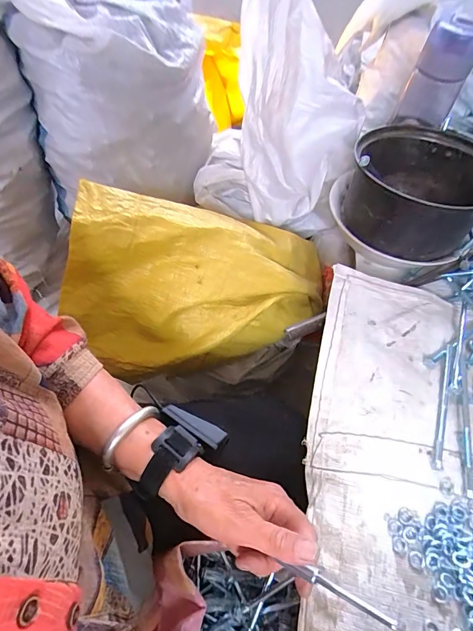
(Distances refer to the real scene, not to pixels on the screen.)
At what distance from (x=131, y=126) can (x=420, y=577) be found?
22.15 inches

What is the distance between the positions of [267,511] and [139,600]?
0.15 meters

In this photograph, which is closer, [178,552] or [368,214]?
[178,552]

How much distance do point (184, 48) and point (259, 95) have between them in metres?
0.11

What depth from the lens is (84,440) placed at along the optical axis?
0.31 metres

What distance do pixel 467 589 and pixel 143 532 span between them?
0.29 meters

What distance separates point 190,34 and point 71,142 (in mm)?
200

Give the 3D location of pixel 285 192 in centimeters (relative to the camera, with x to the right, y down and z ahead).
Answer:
(7.2, -18.3, 55.8)

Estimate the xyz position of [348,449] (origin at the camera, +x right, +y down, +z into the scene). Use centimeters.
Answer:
(11.0, 13.3, 36.9)

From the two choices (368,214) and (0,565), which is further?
(368,214)

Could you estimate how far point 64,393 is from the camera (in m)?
0.31

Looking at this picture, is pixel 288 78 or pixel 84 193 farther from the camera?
pixel 288 78

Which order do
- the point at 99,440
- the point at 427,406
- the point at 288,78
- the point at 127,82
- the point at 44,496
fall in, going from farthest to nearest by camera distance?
the point at 288,78 → the point at 127,82 → the point at 427,406 → the point at 99,440 → the point at 44,496

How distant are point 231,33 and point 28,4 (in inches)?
13.09

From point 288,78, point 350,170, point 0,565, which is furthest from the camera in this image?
point 350,170

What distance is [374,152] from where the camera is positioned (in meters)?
0.49

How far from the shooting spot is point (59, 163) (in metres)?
0.50

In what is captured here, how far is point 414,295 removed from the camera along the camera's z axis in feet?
1.50

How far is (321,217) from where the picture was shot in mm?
611

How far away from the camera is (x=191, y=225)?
45.4 cm

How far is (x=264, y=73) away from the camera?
0.47 meters

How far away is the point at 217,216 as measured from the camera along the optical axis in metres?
0.48

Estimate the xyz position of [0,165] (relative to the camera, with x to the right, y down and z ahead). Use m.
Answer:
(-0.304, -0.193, 0.470)
